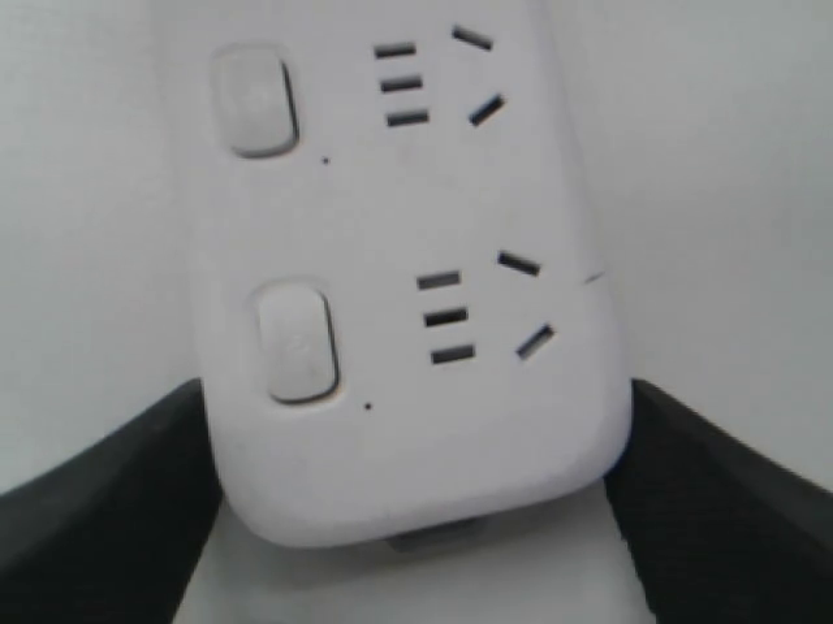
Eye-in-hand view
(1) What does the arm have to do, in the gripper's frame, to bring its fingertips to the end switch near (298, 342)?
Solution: left by 2 cm / up by 3 cm / back by 1 cm
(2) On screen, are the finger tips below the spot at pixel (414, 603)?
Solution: no
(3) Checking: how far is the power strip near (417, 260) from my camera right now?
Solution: 11 cm
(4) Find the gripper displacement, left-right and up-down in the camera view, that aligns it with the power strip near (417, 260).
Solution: left by 0 cm / up by 4 cm
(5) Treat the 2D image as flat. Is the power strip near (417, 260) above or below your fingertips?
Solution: above
